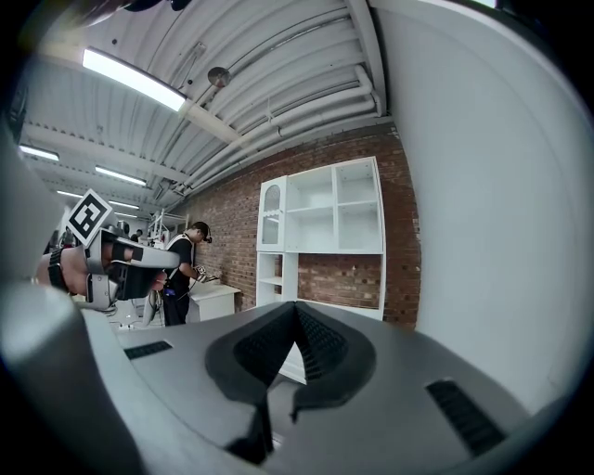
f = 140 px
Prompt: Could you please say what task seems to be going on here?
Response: Someone seems to be using hand-held grippers near a white cabinet, though the exact task isn't clear.

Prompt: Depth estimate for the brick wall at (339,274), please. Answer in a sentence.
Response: It's roughly 114.8 centimetres from the lens.

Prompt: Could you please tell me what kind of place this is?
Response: It appears to be an indoor workspace with an exposed ceiling and long bright lights.

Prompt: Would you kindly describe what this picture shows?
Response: A wide-angle view past a dark gripper shows a white shelving cabinet against a brick wall, a person in dark clothes standing at a white surface, and another gripper-like device with a black-and-white square marker on the left.

